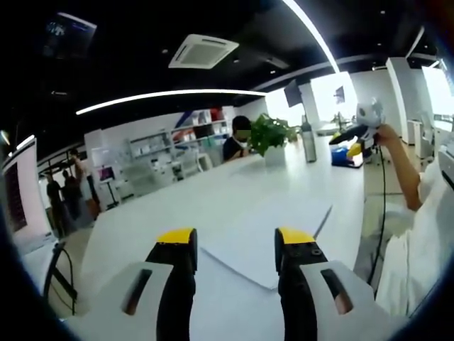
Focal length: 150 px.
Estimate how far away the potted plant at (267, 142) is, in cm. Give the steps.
Physical size ≈ 25.7 cm
Edges: (261, 155), (280, 119)
Apparent size = sqrt((280 - 261)^2 + (155 - 119)^2) = 41 px
Depth = focal length * physical size / apparent size = 150 * 25.7 / 41 = 94.0 cm
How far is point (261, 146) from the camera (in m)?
0.91
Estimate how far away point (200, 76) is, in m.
3.50
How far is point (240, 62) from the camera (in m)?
3.27
